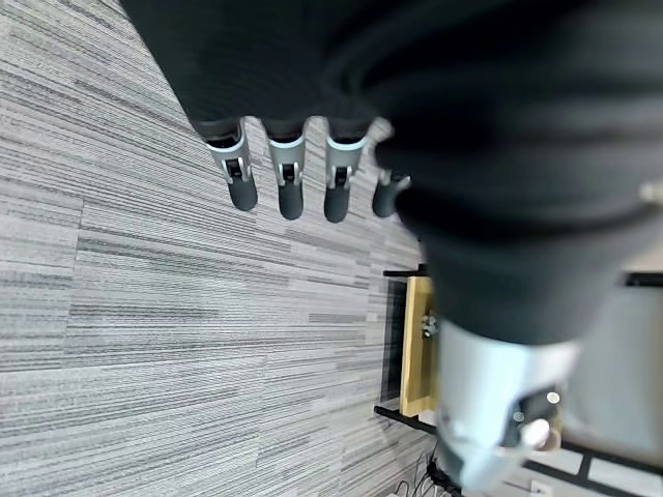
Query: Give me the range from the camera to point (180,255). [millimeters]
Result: roughly 674 mm
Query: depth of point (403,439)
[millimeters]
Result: roughly 1395 mm
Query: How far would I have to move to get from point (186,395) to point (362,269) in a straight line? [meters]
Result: roughly 0.666 m
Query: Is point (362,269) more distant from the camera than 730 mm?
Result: yes
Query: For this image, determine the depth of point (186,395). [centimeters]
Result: roughly 69.5 cm
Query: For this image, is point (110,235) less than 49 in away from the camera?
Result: yes
